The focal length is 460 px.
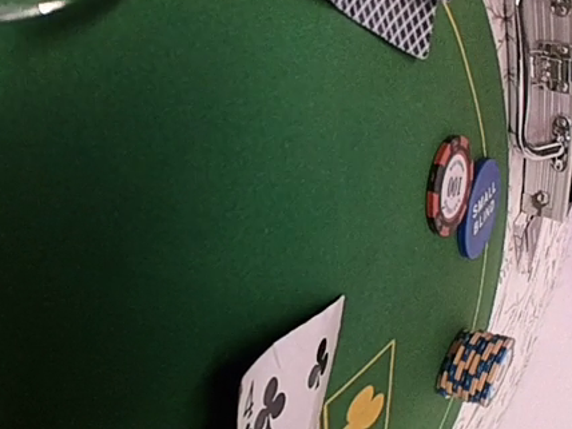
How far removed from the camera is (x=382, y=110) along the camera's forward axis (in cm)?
12.9

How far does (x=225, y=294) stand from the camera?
0.321ft

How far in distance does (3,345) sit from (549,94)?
28.8cm

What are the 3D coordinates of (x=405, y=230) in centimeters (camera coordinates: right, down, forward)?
(4.1, 0.5, 15.4)

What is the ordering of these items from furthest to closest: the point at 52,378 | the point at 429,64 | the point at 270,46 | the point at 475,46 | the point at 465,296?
the point at 465,296 > the point at 475,46 > the point at 429,64 > the point at 270,46 > the point at 52,378

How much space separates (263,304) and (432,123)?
92 mm

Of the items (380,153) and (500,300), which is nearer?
(380,153)

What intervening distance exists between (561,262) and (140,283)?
24.62 inches

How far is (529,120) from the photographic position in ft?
0.84

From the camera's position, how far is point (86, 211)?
0.07m

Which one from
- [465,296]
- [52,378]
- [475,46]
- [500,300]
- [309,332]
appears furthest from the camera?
[500,300]

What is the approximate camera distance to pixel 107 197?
73 millimetres

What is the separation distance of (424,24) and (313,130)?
0.06 meters

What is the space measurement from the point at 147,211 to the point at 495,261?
0.765ft

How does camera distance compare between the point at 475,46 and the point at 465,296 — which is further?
the point at 465,296

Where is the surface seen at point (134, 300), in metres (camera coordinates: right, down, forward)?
(-0.028, 0.016, 0.081)

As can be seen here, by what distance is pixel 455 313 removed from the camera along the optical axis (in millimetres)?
218

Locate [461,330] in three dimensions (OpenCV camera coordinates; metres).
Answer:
(0.098, 0.062, 0.235)

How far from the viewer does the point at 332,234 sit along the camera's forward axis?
123 mm

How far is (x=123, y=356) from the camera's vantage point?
8.1 cm

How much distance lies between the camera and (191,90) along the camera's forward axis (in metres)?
0.08

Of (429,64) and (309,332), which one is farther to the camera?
(429,64)

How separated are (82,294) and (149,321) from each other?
16 mm
